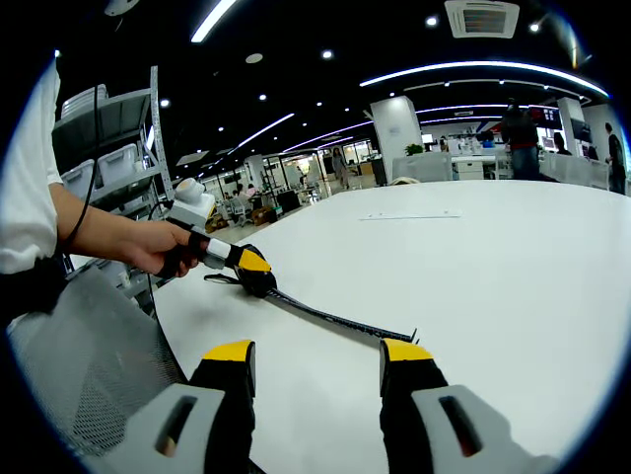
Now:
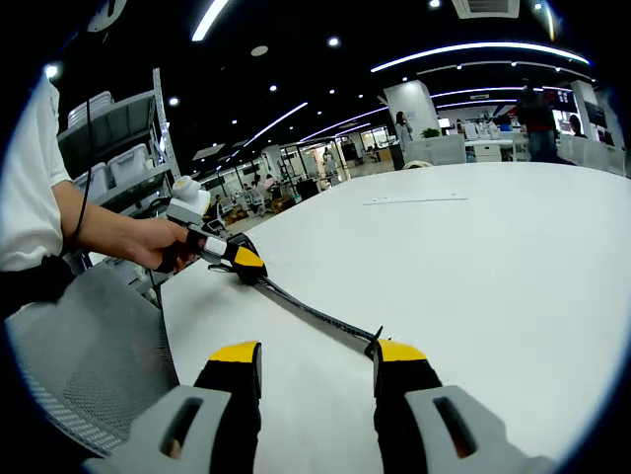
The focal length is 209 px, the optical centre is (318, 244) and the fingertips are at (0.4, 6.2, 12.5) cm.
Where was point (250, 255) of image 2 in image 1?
[256, 258]
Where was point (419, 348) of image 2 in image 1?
[426, 348]
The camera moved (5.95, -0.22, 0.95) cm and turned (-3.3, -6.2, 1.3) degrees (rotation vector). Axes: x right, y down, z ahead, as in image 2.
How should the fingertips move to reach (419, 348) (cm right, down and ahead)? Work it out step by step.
Same point in image 1: (426, 348)
Lens distortion: too large to triangulate
Depth by eye ≈ 13.9 cm
Right of the camera ≈ 8.1 cm
Down from the camera ≈ 8.3 cm
From the fingertips = (right, down, depth) - fingertips = (8.1, 8.3, 13.9) - (0.4, 6.2, 12.5) = (7.7, 2.1, 1.4) cm
Between the fingers? no
